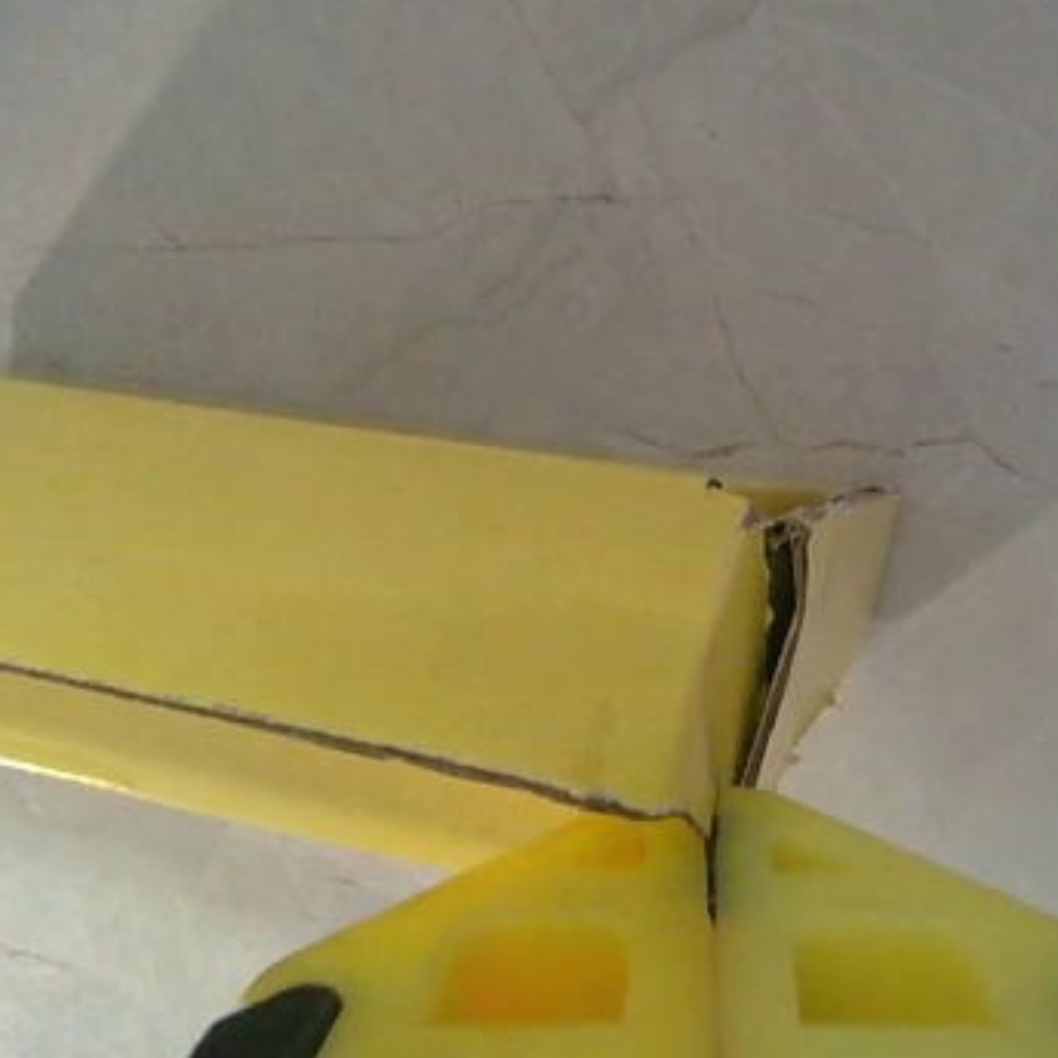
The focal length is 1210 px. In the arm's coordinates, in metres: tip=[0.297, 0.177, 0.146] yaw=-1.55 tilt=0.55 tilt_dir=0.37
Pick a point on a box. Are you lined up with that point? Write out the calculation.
Box: at (429, 650)
Going straight down, the gripper lands at: (851, 633)
Error right in the picture: about -0.023 m
Error up in the picture: about 0.015 m
Picture right, in the arm's axes = (cos(yaw), sin(yaw)) = (cos(-1.55), sin(-1.55)) = (0.021, -1.000)
Picture up, in the arm's axes = (-sin(yaw), cos(yaw)) = (1.000, 0.021)
Move = error right * picture right + error up * picture up = -0.023 * (0.021, -1.000) + 0.015 * (1.000, 0.021) = (0.015, 0.023) m
Goal = tip + move = (0.297, 0.177) + (0.015, 0.023) = (0.312, 0.200) m
Length of the move = sqrt(0.015^2 + 0.023^2) = 0.027 m
Lined up (within 0.02 m)? 0.027 >= 0.02, so no
